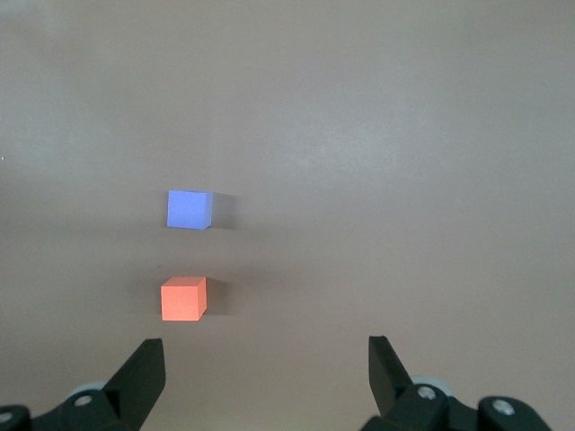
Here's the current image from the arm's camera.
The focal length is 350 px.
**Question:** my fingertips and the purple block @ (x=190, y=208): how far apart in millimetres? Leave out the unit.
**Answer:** 426

